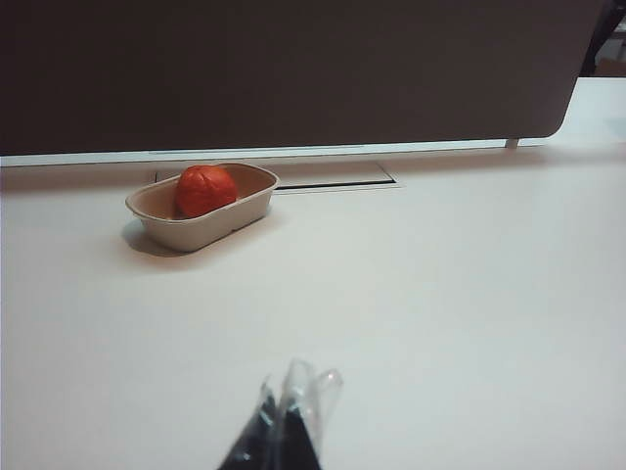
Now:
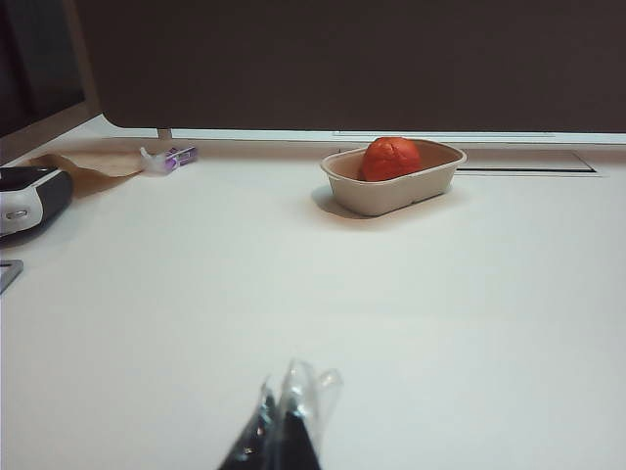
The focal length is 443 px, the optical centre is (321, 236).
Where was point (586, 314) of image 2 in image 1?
[384, 332]
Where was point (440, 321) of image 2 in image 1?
[257, 365]
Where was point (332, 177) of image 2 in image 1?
[140, 217]
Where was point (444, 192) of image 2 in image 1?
[264, 215]
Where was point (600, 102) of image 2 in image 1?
[393, 117]
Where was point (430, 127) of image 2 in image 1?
[247, 144]
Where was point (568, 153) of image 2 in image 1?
[373, 163]
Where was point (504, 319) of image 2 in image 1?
[316, 351]
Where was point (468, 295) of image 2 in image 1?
[284, 330]
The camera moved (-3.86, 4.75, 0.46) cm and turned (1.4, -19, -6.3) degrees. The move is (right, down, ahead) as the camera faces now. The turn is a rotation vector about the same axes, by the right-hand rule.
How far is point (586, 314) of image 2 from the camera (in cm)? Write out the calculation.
Same point in image 1: (384, 332)
Lens distortion: small
Without the rotation = (384, 332) rotated by (-1.4, 19, 6.3) degrees = (535, 370)
Parallax in y = 370 − 314 = 56 px
Pixels from centre = 370 − 236 = 134 px
Depth = (focal length × move down − pixels from centre × move ahead) ÷ parallax = (443 × 4.75 − 134 × 0.46) ÷ 56 = (2104.25 − 61.64) ÷ 56 = 2042.61 ÷ 56 = 36.5 cm
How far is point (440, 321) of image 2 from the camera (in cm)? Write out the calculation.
Same point in image 1: (257, 365)
Lens distortion: small
Without the rotation = (257, 365) rotated by (-1.4, 19, 6.3) degrees = (390, 377)
Parallax in y = 377 − 321 = 56 px
Pixels from centre = 377 − 236 = 141 px
Depth = (focal length × move down − pixels from centre × move ahead) ÷ parallax = (443 × 4.75 − 141 × 0.46) ÷ 56 = (2104.25 − 64.86) ÷ 56 = 2039.39 ÷ 56 = 36.4 cm
